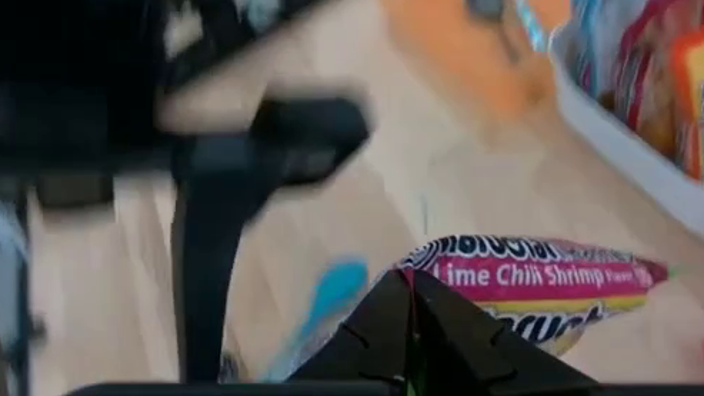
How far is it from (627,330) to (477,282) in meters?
0.27

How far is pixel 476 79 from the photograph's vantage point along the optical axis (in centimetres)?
46.9

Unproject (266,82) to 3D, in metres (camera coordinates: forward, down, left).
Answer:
(0.581, -0.144, 0.107)

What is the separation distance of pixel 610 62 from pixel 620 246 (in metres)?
0.14

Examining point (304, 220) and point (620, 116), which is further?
point (304, 220)

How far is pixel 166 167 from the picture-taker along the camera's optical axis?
0.461 feet

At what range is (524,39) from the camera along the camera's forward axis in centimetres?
47.1

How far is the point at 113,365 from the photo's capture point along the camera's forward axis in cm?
45.1

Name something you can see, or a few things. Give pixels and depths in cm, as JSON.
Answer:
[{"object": "noodle packet", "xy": [529, 285], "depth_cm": 11.9}]

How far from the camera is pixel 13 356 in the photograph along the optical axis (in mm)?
497

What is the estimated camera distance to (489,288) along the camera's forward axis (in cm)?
11.5

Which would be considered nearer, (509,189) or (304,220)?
(509,189)

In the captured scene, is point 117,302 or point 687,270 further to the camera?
point 117,302

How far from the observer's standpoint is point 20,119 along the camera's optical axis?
0.12 meters

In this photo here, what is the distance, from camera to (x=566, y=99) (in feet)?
1.25

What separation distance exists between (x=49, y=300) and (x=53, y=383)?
0.10 meters

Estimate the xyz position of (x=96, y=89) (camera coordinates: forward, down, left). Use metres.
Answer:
(0.122, -0.028, 0.067)

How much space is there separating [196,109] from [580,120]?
454mm
